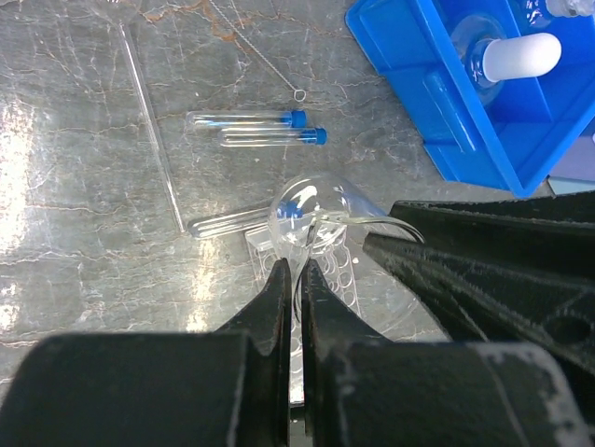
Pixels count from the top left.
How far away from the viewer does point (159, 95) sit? 244 mm
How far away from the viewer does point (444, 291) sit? 119 mm
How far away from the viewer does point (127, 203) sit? 251 mm
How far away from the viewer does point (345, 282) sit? 340 mm
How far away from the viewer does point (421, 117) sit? 314 mm
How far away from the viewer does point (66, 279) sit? 246 mm
